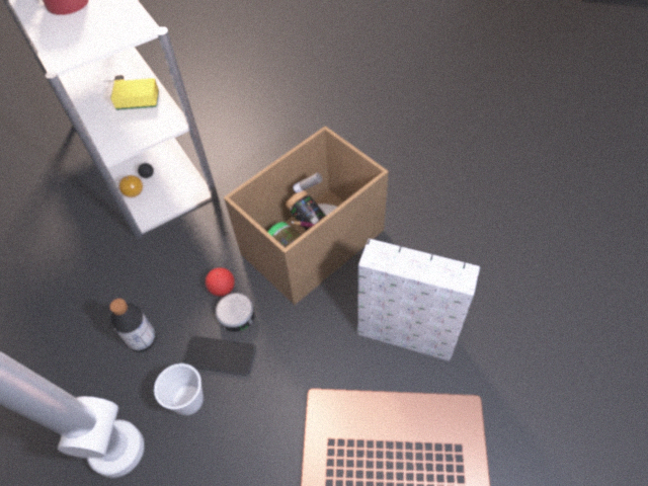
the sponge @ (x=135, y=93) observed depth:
1.30 m
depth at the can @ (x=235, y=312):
1.26 m
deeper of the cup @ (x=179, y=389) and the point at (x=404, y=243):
the point at (x=404, y=243)
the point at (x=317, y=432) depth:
1.13 m
